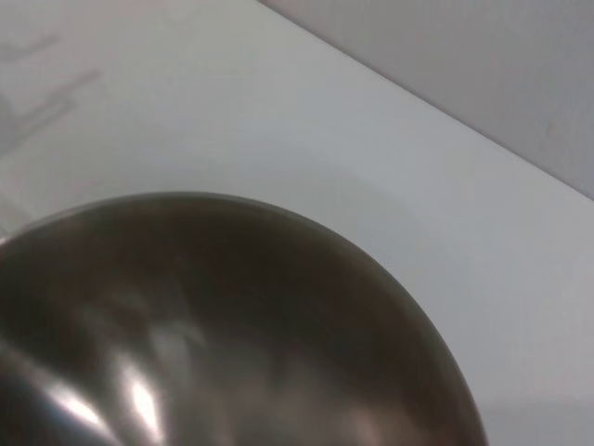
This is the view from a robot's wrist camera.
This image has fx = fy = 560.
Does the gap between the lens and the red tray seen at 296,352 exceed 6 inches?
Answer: no red tray visible
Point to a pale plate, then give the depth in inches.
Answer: no pale plate visible
